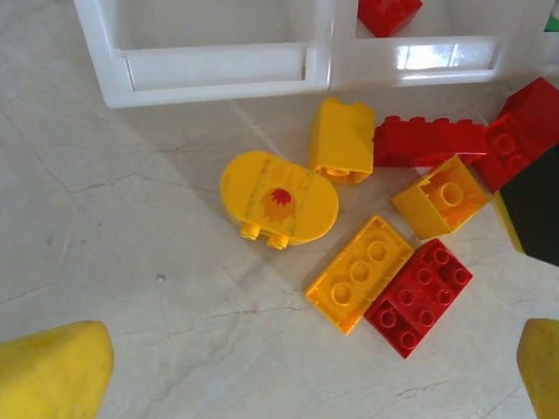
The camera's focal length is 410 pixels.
### Pushing the red lego @ column 425, row 287 from its right side in the image, would it travel toward the edge or the middle of the photo?
the middle

### Would nudging the red lego @ column 425, row 287 a little to the right in the camera's view make the gap between the red lego @ column 425, row 287 and the gripper larger or smaller?
larger

